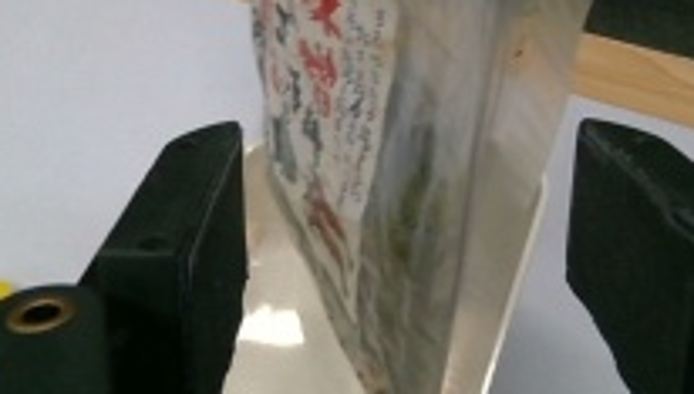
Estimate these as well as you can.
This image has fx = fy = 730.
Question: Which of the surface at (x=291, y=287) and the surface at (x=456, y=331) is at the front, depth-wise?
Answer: That would be the surface at (x=456, y=331).

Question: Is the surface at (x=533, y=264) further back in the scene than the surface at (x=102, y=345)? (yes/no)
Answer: yes

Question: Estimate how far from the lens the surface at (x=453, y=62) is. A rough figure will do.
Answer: Close to 0.15 metres.

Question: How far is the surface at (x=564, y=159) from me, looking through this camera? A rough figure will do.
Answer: 0.42 metres, roughly.

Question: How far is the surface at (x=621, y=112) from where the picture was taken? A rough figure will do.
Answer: 0.43 metres, roughly.

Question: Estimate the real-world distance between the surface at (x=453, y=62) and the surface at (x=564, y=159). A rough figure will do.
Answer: 0.29 metres or so.

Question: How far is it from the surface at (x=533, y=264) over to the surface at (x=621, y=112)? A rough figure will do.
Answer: 0.12 metres

